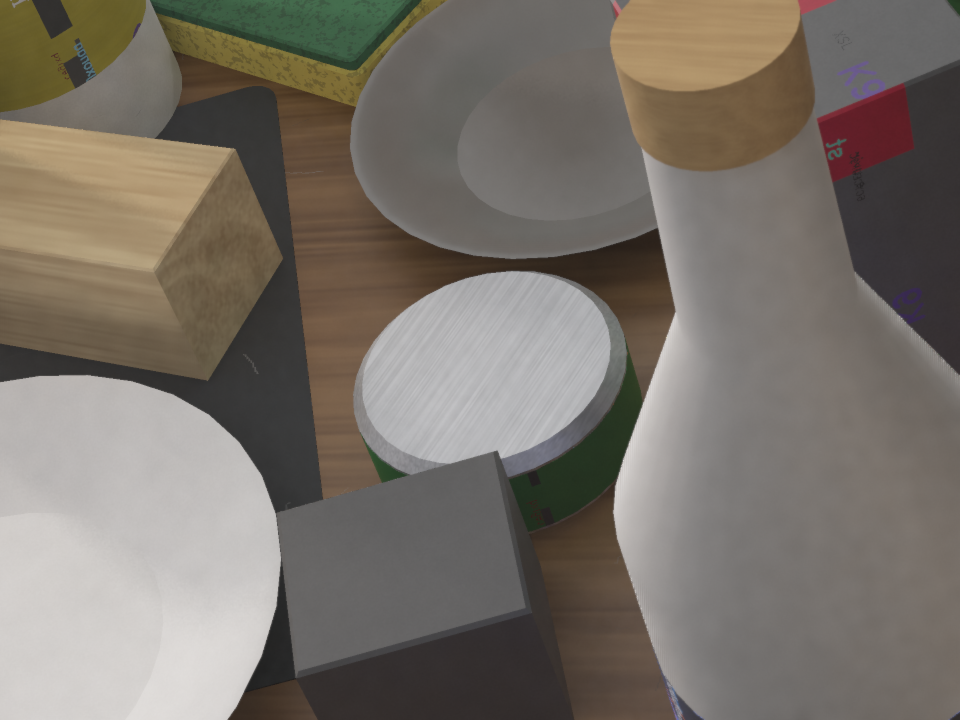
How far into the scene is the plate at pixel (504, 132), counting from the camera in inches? 32.1 in
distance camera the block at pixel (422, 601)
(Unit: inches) 24.3 in
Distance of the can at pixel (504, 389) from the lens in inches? 27.2 in
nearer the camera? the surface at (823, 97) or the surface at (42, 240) The surface at (823, 97)
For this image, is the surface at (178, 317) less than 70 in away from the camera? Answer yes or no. Yes
